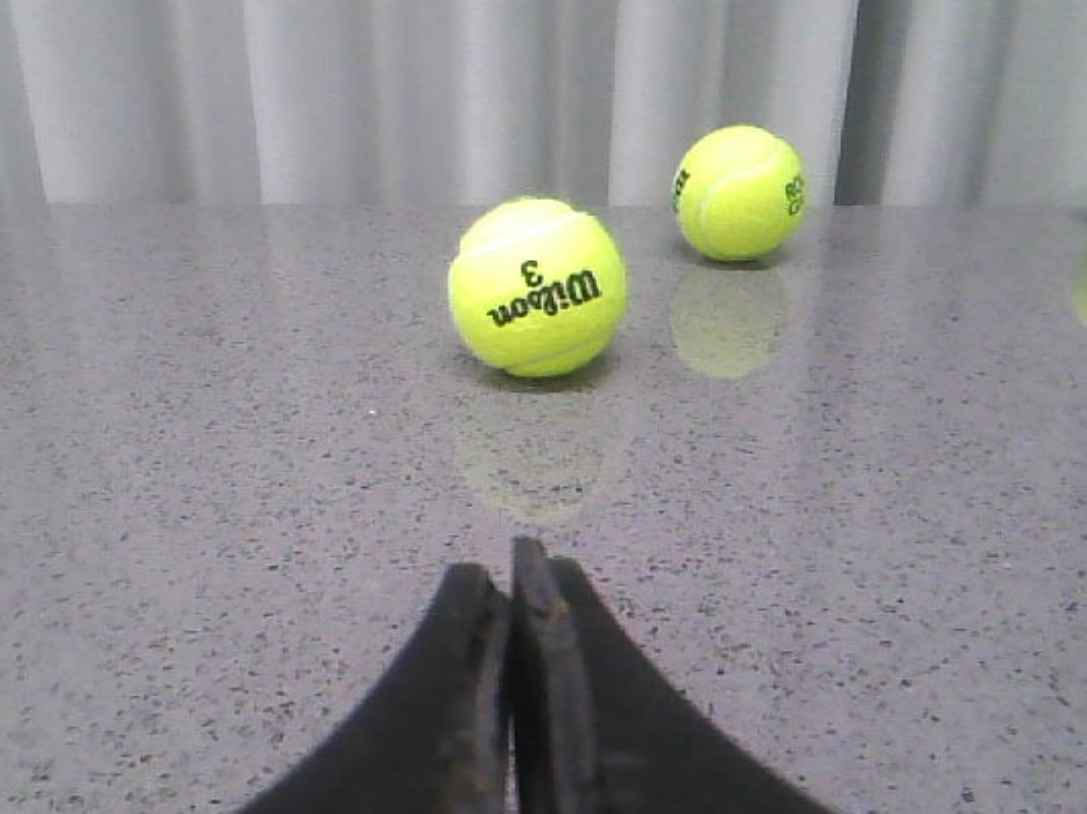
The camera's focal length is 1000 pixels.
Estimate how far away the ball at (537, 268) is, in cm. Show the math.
True size ≈ 6.7 cm
Endpoints: (537, 198), (537, 377)
Size in pixels = 377 - 198 = 179 px
Depth = focal length · true size / size in pixels = 1000 · 6.7 / 179 = 37.4 cm
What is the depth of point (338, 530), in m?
0.29
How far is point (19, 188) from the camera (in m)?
0.69
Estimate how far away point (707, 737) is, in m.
0.08
